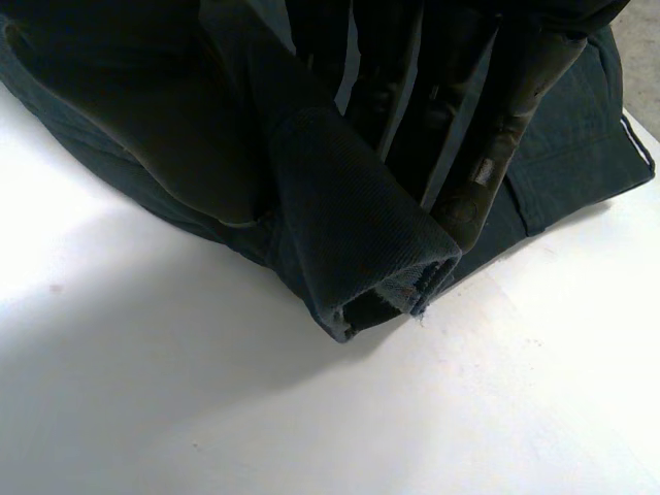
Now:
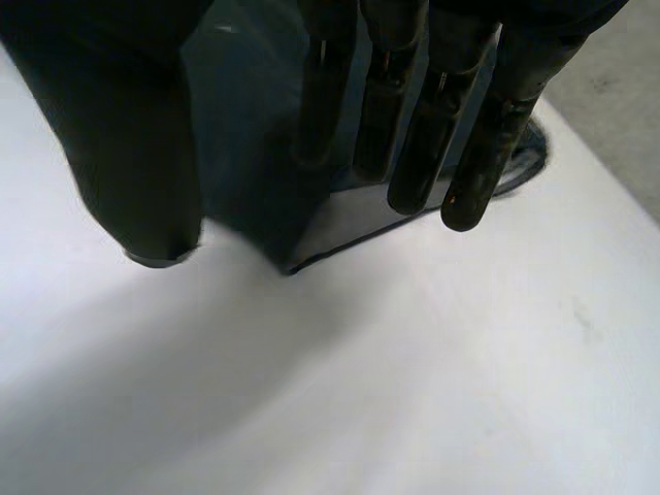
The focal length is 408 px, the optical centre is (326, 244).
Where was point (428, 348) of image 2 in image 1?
[554, 419]
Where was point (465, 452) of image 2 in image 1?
out of view
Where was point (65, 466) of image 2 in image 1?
out of view
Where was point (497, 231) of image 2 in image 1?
[597, 244]
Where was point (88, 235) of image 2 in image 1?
[54, 276]
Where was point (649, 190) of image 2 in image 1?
out of view
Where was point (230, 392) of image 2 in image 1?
out of view
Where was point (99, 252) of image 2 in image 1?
[72, 303]
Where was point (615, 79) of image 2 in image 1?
out of view
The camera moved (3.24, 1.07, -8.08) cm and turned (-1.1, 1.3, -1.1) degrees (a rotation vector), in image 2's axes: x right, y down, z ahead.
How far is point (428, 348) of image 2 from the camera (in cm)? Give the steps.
Same point in image 1: (554, 419)
Lens distortion: small
Without the rotation = (554, 419) rotated by (1.1, -1.3, 1.1) degrees = (537, 412)
Parallax in x = 537 - 428 = 109 px
Pixels from centre = 537 - 326 = 211 px
Depth = (focal length · move right - pixels from centre · move ahead) / parallax = (408 · 3.24 - 211 · (-8.08)) / 109 = (1321.92 - (-1704.88)) / 109 = 3026.8 / 109 = 27.8 cm
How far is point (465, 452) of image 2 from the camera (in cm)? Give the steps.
Same point in image 1: out of view, so can't triangulate
Estimated depth ≈ 24.7 cm
